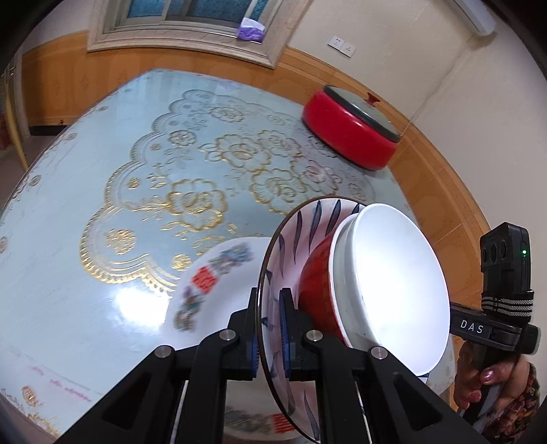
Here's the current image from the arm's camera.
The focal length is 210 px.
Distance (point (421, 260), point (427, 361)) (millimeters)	82
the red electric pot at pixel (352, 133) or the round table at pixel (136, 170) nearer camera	round table
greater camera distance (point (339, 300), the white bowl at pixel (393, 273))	white bowl at pixel (393, 273)
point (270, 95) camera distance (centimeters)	64.0
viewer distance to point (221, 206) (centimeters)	29.4
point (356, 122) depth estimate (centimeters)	46.2
